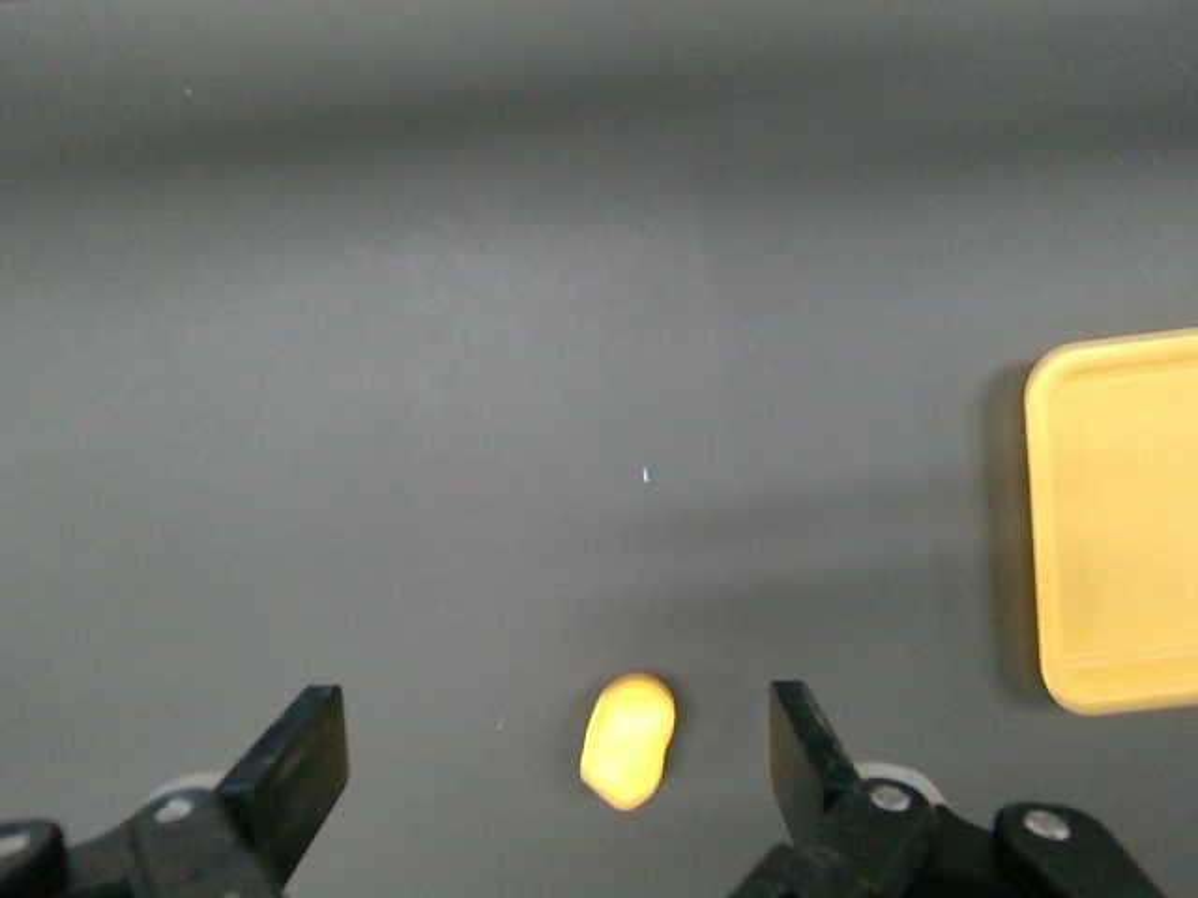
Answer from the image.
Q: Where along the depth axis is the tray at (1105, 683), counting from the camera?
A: 53.6 centimeters
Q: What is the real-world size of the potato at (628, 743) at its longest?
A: 9.4 centimeters
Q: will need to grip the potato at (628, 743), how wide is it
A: 6.2 centimeters
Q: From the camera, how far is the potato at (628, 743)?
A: 50.7 centimeters
